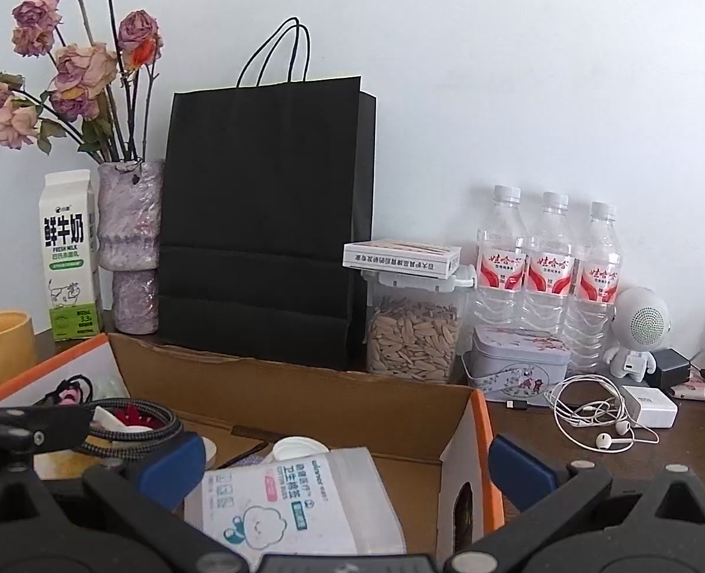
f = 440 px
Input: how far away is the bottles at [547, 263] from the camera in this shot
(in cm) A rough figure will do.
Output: 48 cm
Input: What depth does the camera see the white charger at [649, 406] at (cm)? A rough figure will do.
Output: 37 cm
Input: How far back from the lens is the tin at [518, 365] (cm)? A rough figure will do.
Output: 42 cm
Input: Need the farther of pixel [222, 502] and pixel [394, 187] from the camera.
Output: pixel [394, 187]
